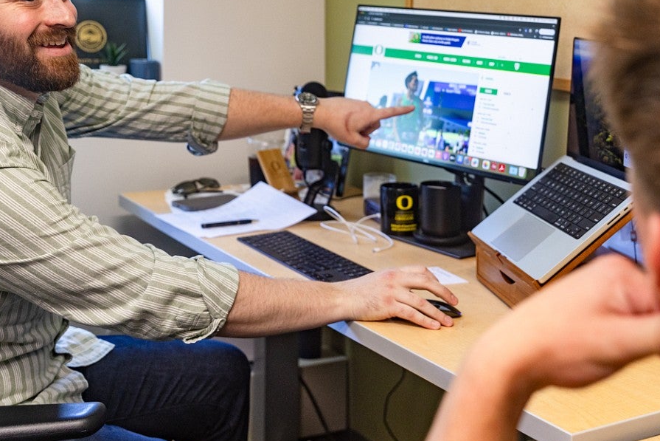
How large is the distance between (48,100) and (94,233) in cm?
53

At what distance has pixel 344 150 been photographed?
2630 millimetres

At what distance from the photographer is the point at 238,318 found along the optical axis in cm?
157

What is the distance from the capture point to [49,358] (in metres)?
1.73

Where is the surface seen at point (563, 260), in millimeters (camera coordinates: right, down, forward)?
(371, 63, 1543)

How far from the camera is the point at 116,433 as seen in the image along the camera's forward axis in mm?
1579

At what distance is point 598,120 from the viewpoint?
1.71 meters

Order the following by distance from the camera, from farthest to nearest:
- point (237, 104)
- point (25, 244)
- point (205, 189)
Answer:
point (205, 189), point (237, 104), point (25, 244)

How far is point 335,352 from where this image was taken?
301 cm

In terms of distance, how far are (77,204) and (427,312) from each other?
4.88 feet

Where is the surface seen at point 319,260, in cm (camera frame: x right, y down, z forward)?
(-2, 8, 195)

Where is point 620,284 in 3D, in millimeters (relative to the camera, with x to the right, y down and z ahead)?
(200, 44, 669)

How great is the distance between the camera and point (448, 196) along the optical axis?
80.0 inches

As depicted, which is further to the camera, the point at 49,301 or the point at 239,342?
the point at 239,342

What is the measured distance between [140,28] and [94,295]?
157 cm

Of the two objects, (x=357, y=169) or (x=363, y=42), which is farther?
(x=357, y=169)

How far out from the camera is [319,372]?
2.88 m

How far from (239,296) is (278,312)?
0.07 metres

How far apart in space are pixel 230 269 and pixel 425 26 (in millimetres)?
884

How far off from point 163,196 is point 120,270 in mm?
1242

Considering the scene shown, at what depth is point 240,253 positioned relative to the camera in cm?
205

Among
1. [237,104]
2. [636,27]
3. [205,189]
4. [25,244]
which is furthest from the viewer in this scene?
[205,189]

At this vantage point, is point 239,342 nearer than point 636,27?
No
